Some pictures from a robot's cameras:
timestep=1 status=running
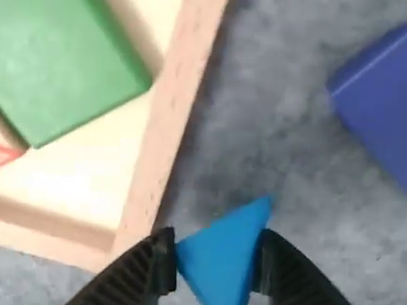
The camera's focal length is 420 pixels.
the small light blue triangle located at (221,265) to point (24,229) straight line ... 2.3 in
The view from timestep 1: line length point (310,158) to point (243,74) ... 1.2 in
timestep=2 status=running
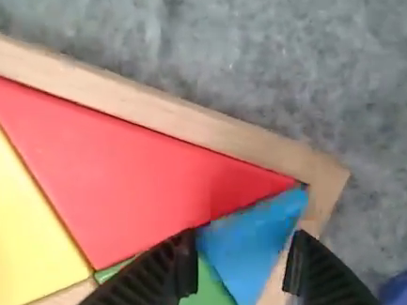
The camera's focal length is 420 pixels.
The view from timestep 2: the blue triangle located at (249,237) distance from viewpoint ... 4.9 in
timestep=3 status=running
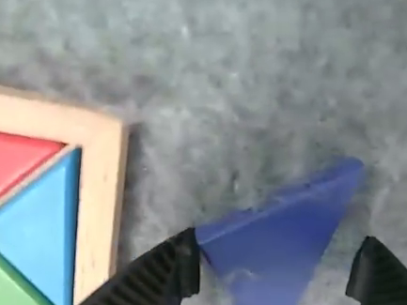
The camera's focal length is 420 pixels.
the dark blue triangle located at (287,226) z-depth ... 4.4 in
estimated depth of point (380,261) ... 4.1 in
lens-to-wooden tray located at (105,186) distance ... 4.4 in
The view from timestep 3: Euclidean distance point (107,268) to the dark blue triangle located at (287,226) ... 2.0 in
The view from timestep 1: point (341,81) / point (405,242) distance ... 2.4 in
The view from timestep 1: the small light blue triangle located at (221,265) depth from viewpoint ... 4.5 in
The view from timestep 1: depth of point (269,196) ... 4.8 in
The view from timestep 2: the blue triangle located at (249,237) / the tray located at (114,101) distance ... 2.2 in
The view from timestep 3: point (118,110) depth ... 4.5 in
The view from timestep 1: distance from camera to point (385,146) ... 4.2 in
